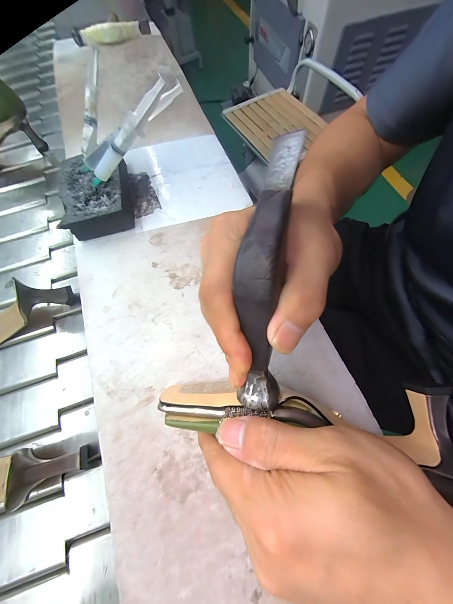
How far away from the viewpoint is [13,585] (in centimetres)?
21.7

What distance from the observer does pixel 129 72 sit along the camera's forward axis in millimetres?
454

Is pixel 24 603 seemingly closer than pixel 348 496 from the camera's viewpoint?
No

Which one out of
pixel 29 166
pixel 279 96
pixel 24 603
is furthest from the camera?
pixel 279 96

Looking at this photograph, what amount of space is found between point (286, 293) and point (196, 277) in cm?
17.3

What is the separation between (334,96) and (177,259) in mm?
1460

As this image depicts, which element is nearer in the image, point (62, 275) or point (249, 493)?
point (249, 493)

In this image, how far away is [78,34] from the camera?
1.641 feet

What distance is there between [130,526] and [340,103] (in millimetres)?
1766

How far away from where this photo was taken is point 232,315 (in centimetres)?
12.3

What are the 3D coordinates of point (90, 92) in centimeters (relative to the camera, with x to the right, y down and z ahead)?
(-17.8, -27.4, 29.3)

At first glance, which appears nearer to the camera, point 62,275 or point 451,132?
point 451,132

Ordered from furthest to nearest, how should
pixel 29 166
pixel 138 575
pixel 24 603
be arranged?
pixel 29 166
pixel 24 603
pixel 138 575

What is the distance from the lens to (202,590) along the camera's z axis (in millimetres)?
170

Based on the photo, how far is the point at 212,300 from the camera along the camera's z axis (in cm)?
12.2

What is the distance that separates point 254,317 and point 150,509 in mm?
197

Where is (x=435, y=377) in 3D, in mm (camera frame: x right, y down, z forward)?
(255, 92, 273)

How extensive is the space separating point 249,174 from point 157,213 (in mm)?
925

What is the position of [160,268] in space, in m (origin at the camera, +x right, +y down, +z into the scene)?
(-0.082, -0.042, 0.279)

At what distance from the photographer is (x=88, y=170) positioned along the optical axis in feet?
1.009

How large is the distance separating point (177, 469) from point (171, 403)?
8.9 cm

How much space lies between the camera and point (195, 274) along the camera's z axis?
0.901ft

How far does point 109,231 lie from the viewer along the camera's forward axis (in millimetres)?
298
